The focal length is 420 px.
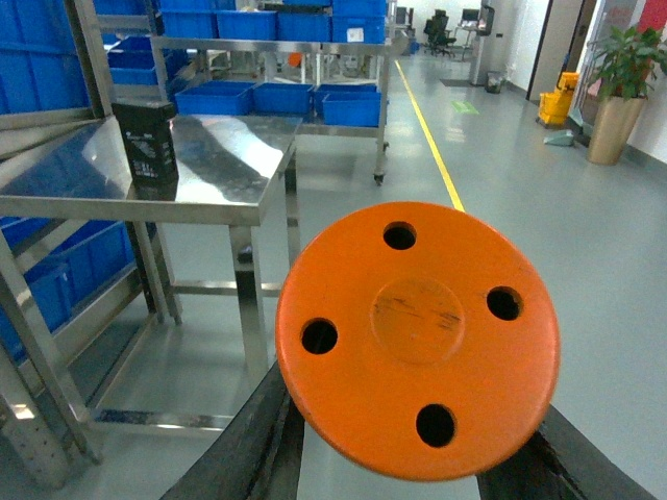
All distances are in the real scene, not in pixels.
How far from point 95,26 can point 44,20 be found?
107 millimetres

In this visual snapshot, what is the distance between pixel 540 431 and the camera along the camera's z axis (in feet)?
0.212

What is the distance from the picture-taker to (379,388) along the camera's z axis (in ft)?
0.213

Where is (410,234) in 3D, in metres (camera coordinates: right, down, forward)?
(0.011, -0.004, 0.070)

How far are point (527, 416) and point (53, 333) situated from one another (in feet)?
4.180

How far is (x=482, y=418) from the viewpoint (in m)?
0.063

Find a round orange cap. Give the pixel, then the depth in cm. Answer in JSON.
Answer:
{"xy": [418, 338], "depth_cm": 6.5}

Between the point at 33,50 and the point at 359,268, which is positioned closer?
the point at 359,268

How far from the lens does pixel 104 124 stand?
1072 mm

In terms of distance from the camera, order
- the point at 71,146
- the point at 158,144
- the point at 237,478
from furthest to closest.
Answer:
the point at 71,146, the point at 158,144, the point at 237,478

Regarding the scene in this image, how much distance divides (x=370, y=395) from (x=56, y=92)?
132.4 centimetres

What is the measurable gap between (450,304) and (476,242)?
1.1 cm

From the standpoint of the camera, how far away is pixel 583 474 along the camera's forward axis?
2.40 inches

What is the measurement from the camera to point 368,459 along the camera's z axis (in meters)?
0.062

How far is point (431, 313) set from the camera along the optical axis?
6.5 cm

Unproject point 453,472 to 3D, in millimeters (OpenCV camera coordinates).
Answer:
(17, 31, 62)

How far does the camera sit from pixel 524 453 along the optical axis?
6.8cm

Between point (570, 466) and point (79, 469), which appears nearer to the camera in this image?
point (570, 466)
